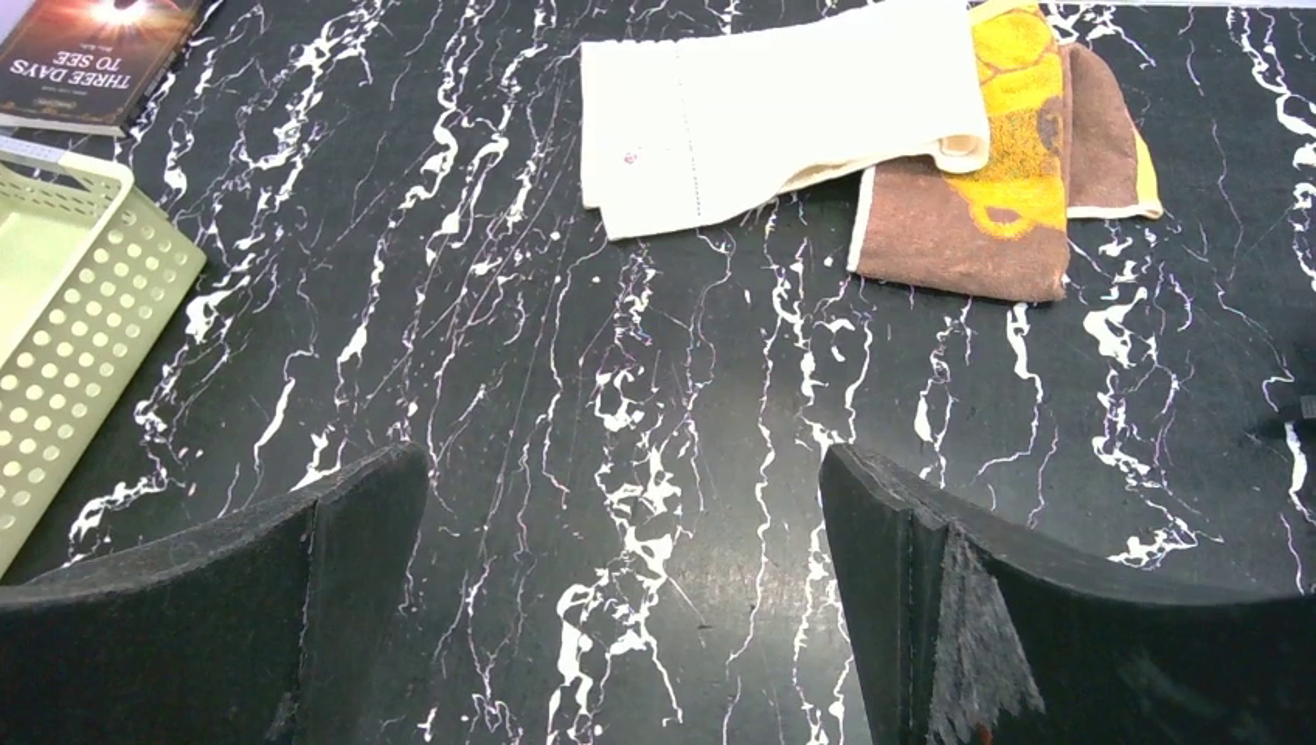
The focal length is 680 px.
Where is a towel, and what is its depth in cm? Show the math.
Location: (728, 120)
Endpoints: (582, 143), (977, 88)
Size in the image = √((977 − 582)² + (143 − 88)²) = 399 px
Real size ≈ 27.0 cm
Depth = focal length × real size ÷ size in the image = 680 × 27.0 ÷ 399 = 46.0 cm
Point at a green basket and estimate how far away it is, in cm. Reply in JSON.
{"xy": [98, 259], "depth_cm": 41.0}
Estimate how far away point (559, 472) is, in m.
0.40
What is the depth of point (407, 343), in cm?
45.1
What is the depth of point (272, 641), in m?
0.09
